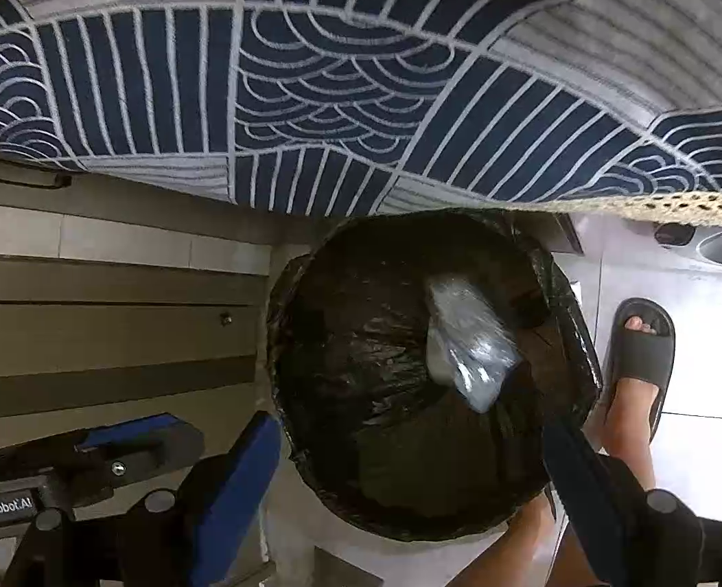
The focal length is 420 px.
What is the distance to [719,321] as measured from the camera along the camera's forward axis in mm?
536

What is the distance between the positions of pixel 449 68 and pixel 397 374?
299mm

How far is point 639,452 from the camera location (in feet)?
1.704

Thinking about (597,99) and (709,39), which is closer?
(709,39)

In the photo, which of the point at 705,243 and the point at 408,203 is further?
the point at 705,243

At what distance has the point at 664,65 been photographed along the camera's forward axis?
0.274 feet

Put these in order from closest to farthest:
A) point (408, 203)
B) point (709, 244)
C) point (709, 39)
point (709, 39) < point (408, 203) < point (709, 244)

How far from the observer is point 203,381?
936mm

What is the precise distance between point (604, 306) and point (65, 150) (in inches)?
30.14

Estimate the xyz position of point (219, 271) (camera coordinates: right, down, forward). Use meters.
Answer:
(-0.327, -0.052, 0.939)

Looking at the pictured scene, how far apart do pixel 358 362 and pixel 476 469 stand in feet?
0.450

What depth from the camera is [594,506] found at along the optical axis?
0.238 feet

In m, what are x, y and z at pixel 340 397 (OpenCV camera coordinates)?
(-0.019, 0.089, 0.357)

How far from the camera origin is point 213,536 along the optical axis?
0.071 m

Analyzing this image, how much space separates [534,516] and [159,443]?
0.714 metres

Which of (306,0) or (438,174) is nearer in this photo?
(306,0)

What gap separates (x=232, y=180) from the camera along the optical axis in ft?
0.628

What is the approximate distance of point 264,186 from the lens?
0.652 feet

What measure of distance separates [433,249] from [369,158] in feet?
0.532

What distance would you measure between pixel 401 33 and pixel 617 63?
0.066m

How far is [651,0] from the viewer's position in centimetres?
5.8

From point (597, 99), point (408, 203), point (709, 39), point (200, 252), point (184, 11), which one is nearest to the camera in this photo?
point (709, 39)

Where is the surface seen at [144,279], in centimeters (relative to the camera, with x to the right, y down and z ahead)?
(-44.0, -3.1, 77.6)
